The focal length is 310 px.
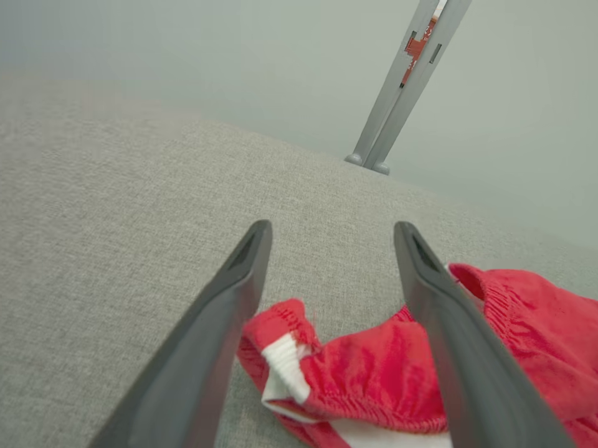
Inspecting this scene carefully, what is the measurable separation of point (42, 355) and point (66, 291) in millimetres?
33

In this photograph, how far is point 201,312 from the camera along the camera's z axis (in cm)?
7.2

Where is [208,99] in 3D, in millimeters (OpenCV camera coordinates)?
(-185, -260, 633)

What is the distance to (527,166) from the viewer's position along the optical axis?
2.134 feet

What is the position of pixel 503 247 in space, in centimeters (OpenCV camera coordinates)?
(22.1, 2.5, 31.1)

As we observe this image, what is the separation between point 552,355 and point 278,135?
61.1 centimetres

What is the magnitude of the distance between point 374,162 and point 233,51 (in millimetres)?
371

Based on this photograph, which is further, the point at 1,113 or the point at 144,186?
the point at 1,113

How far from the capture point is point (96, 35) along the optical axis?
57.4cm

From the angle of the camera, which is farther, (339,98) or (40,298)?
(339,98)

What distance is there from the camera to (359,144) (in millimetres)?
665

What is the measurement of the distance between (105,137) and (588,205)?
1003mm

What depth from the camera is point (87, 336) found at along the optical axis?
148 millimetres

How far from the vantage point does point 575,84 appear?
52.8 centimetres

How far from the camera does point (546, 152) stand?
624 mm

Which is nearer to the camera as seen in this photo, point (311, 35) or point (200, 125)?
point (200, 125)

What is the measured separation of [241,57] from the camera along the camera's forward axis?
1.885 ft

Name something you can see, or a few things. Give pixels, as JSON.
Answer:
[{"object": "elastic waistband", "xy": [290, 348]}]
